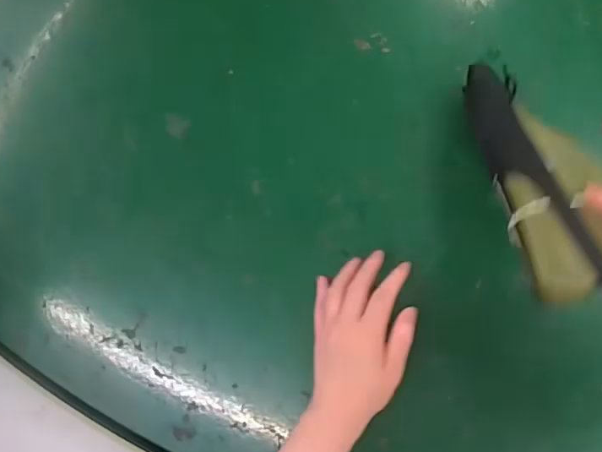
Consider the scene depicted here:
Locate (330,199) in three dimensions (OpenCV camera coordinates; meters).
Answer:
(0.031, -0.027, 0.535)

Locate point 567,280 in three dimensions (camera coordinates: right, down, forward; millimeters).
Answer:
(210, 45, 372)

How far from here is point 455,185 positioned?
1.726 ft

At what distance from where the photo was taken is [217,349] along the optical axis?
0.511 metres

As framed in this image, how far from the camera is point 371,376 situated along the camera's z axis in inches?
17.01

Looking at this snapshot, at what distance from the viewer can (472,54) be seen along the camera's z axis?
556 millimetres

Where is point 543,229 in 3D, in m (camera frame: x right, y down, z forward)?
(0.197, 0.003, 0.389)

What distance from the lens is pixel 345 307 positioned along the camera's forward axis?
1.520ft

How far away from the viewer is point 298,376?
1.637 ft

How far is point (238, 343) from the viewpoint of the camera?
50.9cm

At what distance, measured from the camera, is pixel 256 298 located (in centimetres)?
51.4

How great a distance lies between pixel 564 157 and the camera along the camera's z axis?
0.393 metres
